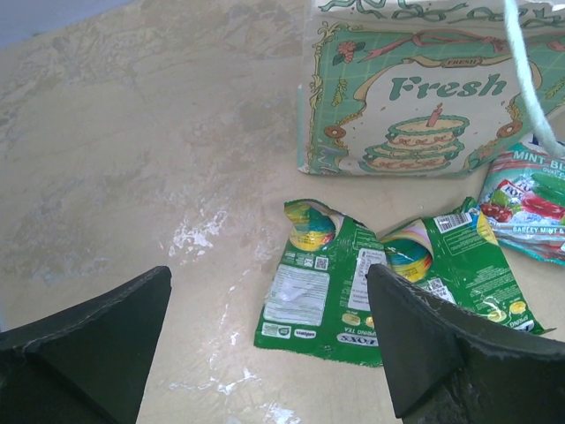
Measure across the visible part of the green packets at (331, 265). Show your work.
Actual span ~ 14.7 cm
Edges: (316, 355), (341, 214)
Span in the image = sqrt((341 - 316)**2 + (355 - 214)**2) = 143 px
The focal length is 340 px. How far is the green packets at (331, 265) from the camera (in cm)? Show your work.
Depth = focal length * actual span / span in the image = 340 * 14.7 / 143 = 35.0 cm
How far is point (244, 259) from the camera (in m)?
0.381
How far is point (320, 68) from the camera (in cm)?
22.0
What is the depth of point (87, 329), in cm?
8.5
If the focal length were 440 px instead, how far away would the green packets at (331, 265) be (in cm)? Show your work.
Depth = focal length * actual span / span in the image = 440 * 14.7 / 143 = 45.2 cm
